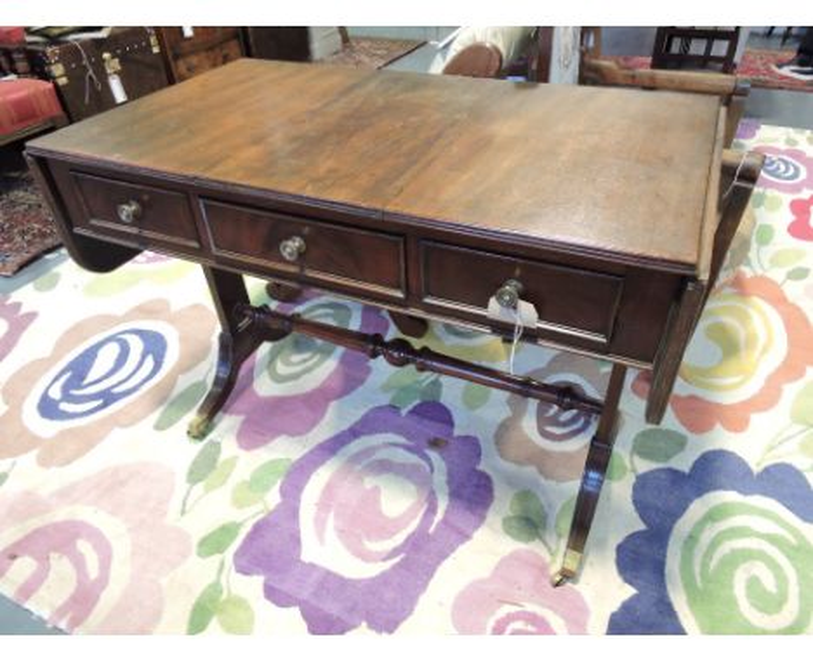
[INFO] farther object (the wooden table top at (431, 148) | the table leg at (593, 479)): The table leg
